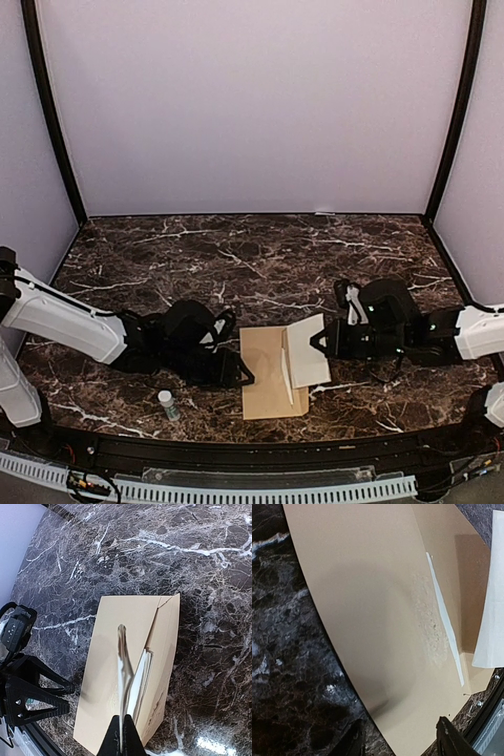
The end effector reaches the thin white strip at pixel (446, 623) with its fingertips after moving 3.8 centimetres right, 3.3 centimetres up and 7.3 centimetres forward.
